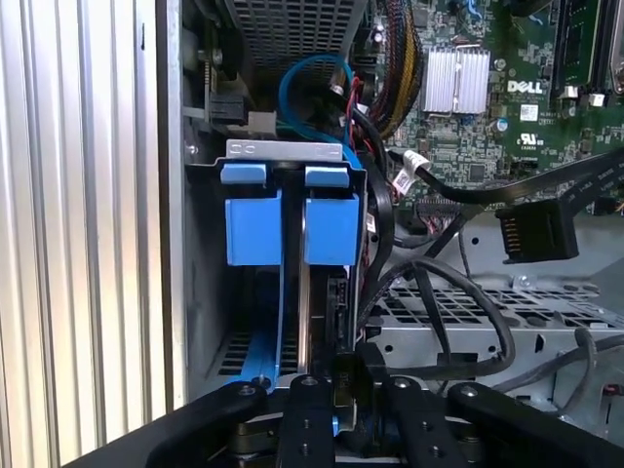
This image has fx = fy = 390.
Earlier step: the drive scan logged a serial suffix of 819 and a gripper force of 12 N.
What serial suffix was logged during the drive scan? 819
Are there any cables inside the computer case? Yes, several cables.
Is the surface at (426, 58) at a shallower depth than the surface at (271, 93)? No.
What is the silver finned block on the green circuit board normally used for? It is a heatsink, used to draw heat away from a chip and keep it cool.
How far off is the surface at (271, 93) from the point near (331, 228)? 0.108 meters.
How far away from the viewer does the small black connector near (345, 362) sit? 0.153 meters.
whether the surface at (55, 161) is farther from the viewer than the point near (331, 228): Yes.
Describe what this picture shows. A black gripper reaches into an open computer case with blue drive-bay parts, loose black cables and a green Dell circuit board.
